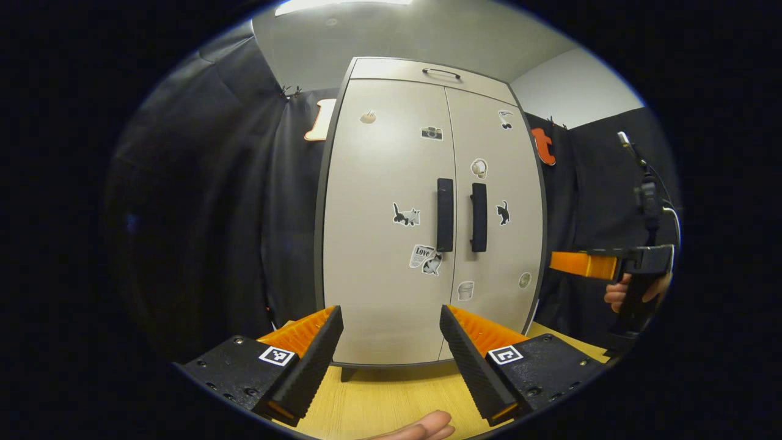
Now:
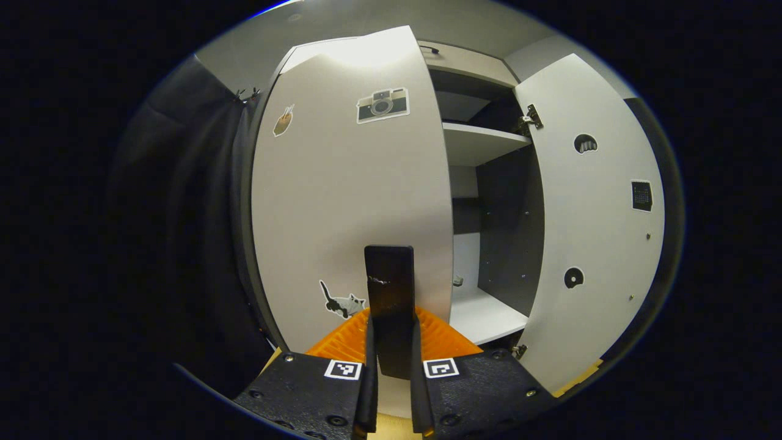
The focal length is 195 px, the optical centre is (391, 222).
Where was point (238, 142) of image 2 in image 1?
[282, 131]
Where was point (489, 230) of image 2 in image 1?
hidden
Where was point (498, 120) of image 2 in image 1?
hidden
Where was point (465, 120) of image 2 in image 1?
hidden
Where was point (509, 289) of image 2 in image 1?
hidden
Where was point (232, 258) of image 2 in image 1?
[260, 230]
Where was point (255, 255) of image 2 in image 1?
[327, 193]
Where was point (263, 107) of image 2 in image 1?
[343, 100]
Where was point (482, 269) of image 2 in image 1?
hidden
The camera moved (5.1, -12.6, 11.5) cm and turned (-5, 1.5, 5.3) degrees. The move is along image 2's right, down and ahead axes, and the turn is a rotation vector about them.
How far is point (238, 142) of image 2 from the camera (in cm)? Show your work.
Same point in image 1: (282, 131)
Lens distortion: too large to triangulate
Estimated depth ≈ 57.2 cm
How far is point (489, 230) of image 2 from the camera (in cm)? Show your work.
Same point in image 1: hidden, so can't triangulate
Estimated depth ≈ 50.3 cm
